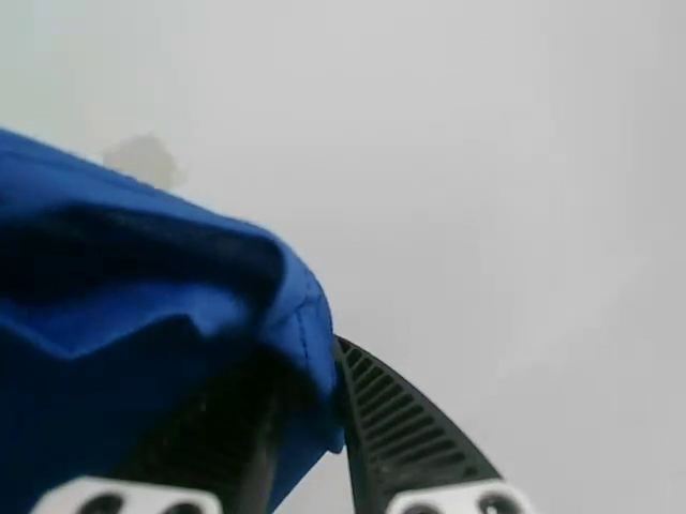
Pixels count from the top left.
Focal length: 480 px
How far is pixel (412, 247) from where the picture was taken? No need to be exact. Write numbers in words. Forty-one centimetres.
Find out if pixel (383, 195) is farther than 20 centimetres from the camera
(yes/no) Yes.
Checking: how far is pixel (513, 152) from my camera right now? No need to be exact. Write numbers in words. Forty-four centimetres.
